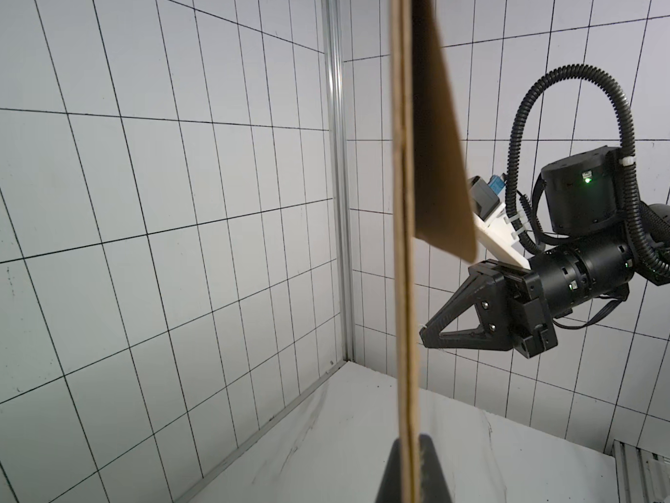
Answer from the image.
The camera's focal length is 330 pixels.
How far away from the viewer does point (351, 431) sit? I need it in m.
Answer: 0.730
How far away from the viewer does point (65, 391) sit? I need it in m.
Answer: 0.528
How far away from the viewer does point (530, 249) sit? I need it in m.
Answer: 0.286
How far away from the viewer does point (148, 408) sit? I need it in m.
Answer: 0.612
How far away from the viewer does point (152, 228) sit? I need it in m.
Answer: 0.583
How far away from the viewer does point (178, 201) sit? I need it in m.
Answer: 0.607
